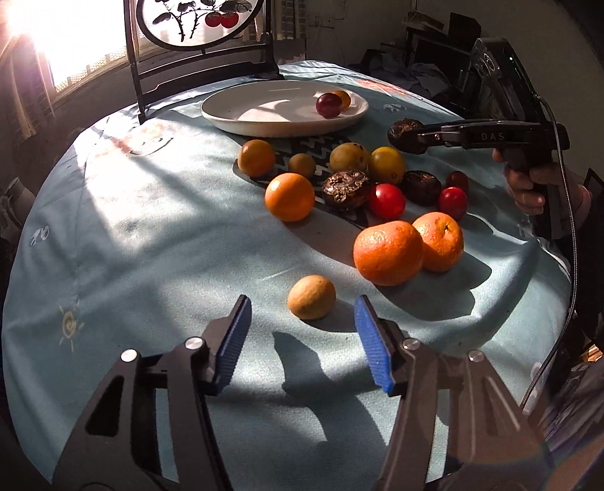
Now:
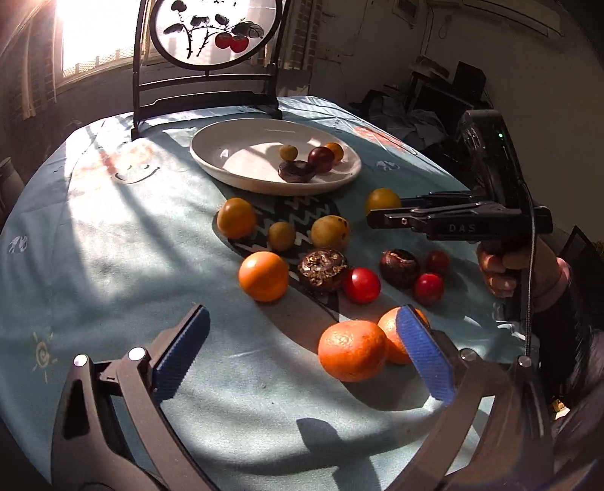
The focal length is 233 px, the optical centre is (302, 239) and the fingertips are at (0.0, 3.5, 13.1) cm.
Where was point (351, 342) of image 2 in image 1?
[386, 234]
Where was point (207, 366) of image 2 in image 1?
[240, 291]
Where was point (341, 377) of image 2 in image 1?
[381, 282]
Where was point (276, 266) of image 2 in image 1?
[301, 182]
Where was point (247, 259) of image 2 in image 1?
[272, 182]
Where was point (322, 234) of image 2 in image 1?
[340, 159]
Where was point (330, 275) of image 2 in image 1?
[353, 189]
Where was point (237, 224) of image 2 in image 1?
[257, 160]
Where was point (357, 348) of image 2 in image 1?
[393, 238]
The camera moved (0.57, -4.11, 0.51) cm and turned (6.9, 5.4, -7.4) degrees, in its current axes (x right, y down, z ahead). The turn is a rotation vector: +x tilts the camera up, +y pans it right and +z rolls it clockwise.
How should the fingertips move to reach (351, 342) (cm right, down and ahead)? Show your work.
Same point in image 1: (386, 234)
Lens distortion: too large to triangulate
Depth ≈ 12.3 cm
Right of the camera ≈ 2.9 cm
Down from the camera ≈ 5.9 cm
Offset = (right, down, depth) − fingertips = (2.9, 5.9, 12.3) − (0.0, 3.5, 13.1) = (2.9, 2.4, -0.8) cm
Would closing now pinch that exact spot? no
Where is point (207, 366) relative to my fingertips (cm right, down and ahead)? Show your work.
Same point in image 1: (240, 291)
Lens distortion: too large to triangulate
Depth ≈ 13.1 cm
Right of the camera ≈ -6.4 cm
Down from the camera ≈ 8.5 cm
Offset = (right, down, depth) − fingertips = (-6.4, 8.5, 13.1) − (0.0, 3.5, 13.1) = (-6.4, 5.0, 0.0) cm
Would closing now pinch that exact spot? no
